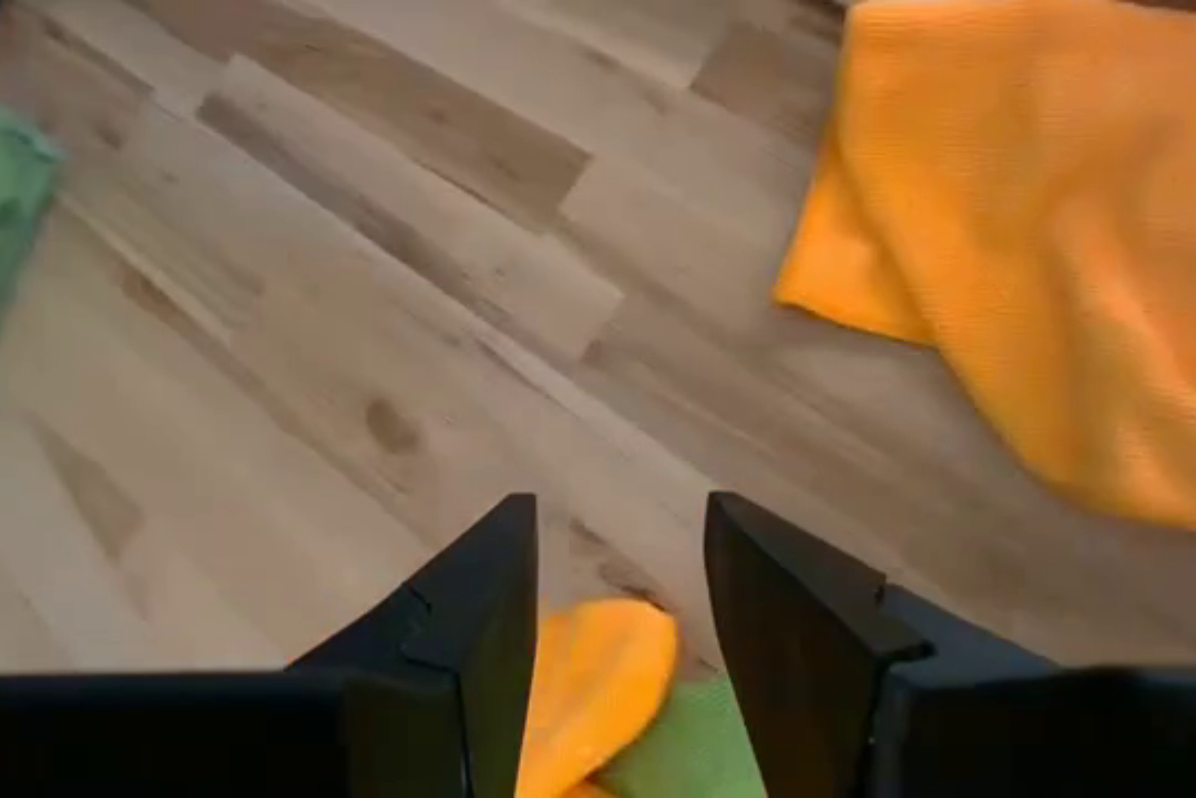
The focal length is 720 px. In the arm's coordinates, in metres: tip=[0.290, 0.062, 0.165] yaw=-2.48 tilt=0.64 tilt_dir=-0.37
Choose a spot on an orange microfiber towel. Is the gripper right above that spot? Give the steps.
Orange microfiber towel: at (1028, 231)
Going straight down, the gripper lands at: (759, 527)
Offset right in the image ≈ 0.095 m
Offset up in the image ≈ 0.099 m
Image right, in the arm's axes = (cos(yaw), sin(yaw)) = (cos(-2.48), sin(-2.48)) = (-0.789, -0.614)
Image up, in the arm's axes = (-sin(yaw), cos(yaw)) = (0.614, -0.789)
Move = offset right * image right + offset up * image up = 0.095 * (-0.789, -0.614) + 0.099 * (0.614, -0.789) = (-0.014, -0.136) m
New position = tip + move = (0.290, 0.062) + (-0.014, -0.136) = (0.276, -0.074) m
Length of the move = sqrt((-0.014)^2 + (-0.136)^2) = 0.137 m
Lined up (within 0.02 m)? 0.137 >= 0.02, so no
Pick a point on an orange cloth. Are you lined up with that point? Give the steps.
Orange cloth: at (605, 652)
Going straight down, the gripper lands at: (759, 527)
Offset right in the image ≈ -0.056 m
Offset up in the image ≈ -0.045 m
Image right, in the arm's axes = (cos(yaw), sin(yaw)) = (cos(-2.48), sin(-2.48)) = (-0.789, -0.614)
Image up, in the arm's axes = (-sin(yaw), cos(yaw)) = (0.614, -0.789)
Move = offset right * image right + offset up * image up = -0.056 * (-0.789, -0.614) + (-0.045) * (0.614, -0.789) = (0.017, 0.070) m
New position = tip + move = (0.290, 0.062) + (0.017, 0.070) = (0.307, 0.132) m
Length of the move = sqrt(0.017^2 + 0.070^2) = 0.072 m
Lined up (within 0.02 m)? 0.072 >= 0.02, so no
